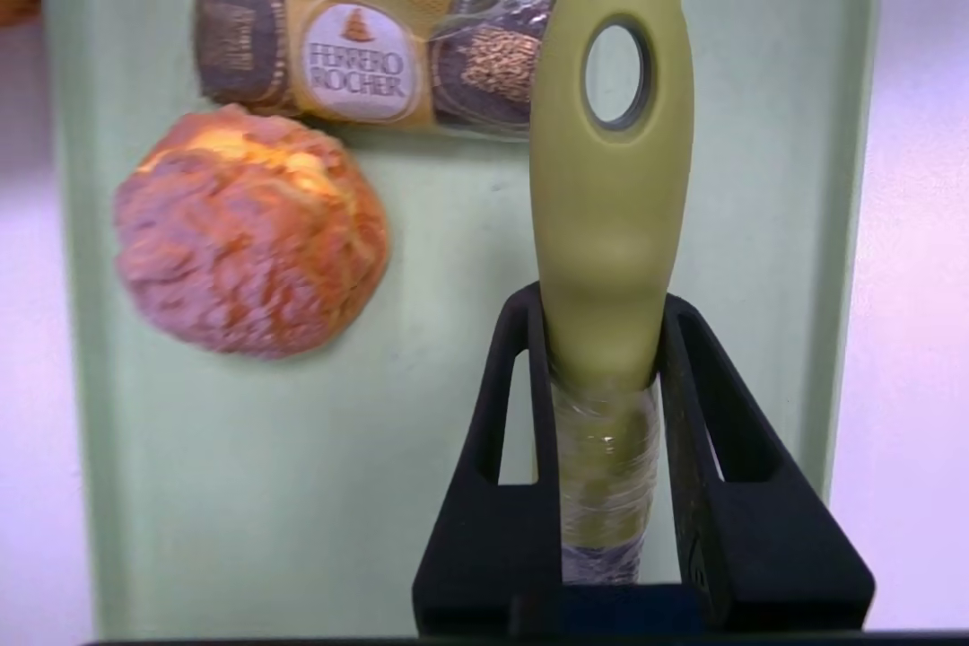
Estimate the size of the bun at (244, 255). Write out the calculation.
Physical size ≈ 7.1 cm
Edge pixels: (221, 352), (278, 117)
Size in the image = √((278 - 221)² + (352 - 117)²) = 242 px
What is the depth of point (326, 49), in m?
0.161
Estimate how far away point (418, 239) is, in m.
0.201
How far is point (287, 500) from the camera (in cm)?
22.0
